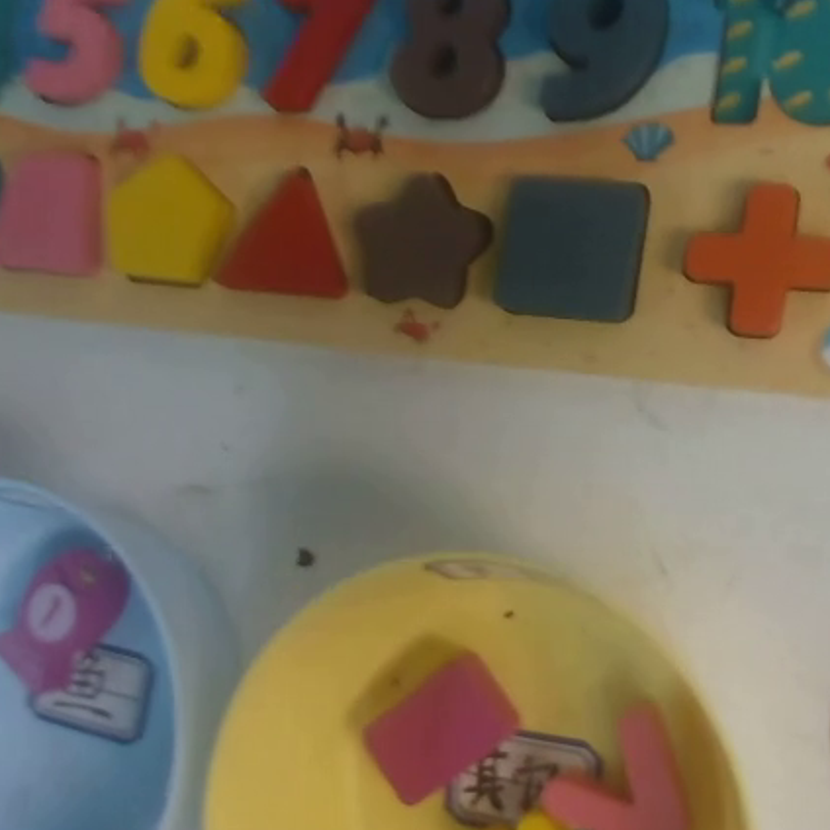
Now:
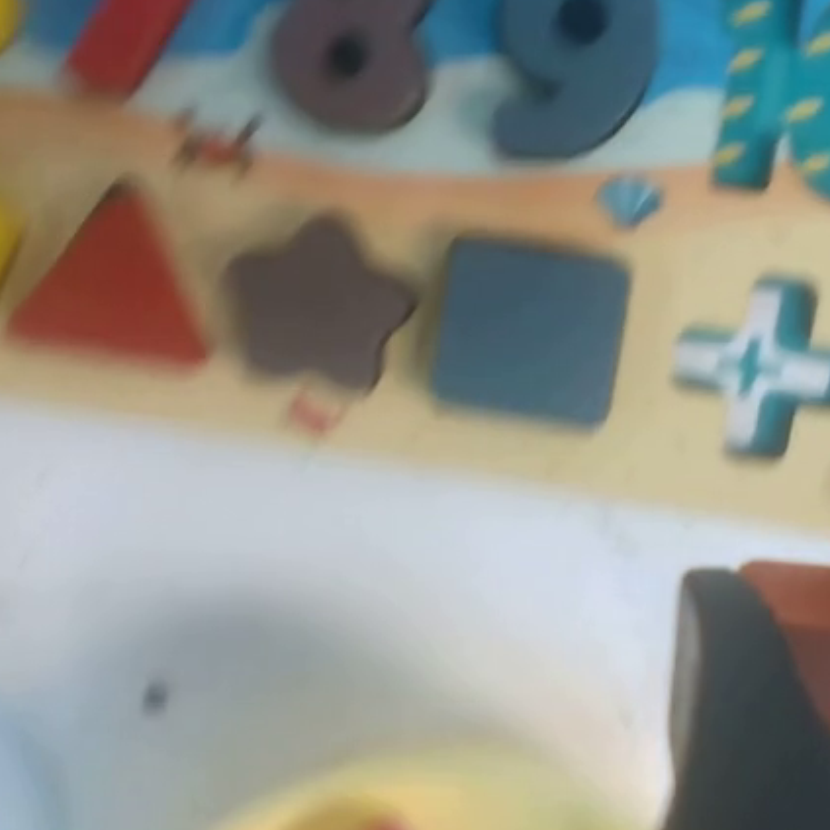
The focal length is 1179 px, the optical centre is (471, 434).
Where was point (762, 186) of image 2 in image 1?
[752, 118]
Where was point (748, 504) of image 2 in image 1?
[753, 375]
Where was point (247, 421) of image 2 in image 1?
[374, 333]
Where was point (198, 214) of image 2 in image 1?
[345, 187]
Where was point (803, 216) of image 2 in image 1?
[785, 138]
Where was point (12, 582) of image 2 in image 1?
[218, 462]
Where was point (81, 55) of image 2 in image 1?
[275, 88]
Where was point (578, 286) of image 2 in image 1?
[603, 205]
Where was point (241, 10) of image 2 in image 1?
[377, 45]
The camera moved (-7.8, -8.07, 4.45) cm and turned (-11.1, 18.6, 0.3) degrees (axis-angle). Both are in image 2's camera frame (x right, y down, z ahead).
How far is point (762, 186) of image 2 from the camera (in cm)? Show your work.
Match in image 1: (752, 118)
Lens distortion: small
Without the rotation = (752, 118) rotated by (11.1, -18.6, -0.3) degrees = (366, -135)
Parallax in x = 366 − 762 = -396 px
Pixels from centre = 366 − 471 = -105 px
Depth = (focal length × move right − pixels from centre × move ahead) / parallax = (1179 × (-7.8) − (-105) × 4.45) / (-396) = (-9196.2 − (-467.25)) / (-396) = -8728.95 / (-396) = 22.0 cm
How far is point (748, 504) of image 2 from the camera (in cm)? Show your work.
Match in image 1: (753, 375)
Lens distortion: small
Without the rotation = (753, 375) rotated by (11.1, -18.6, -0.3) degrees = (365, 143)
Parallax in x = 365 − 748 = -383 px
Pixels from centre = 365 − 471 = -106 px
Depth = (focal length × move right − pixels from centre × move ahead) / parallax = (1179 × (-7.8) − (-106) × 4.45) / (-383) = (-9196.2 − (-471.7)) / (-383) = -8724.5 / (-383) = 22.8 cm
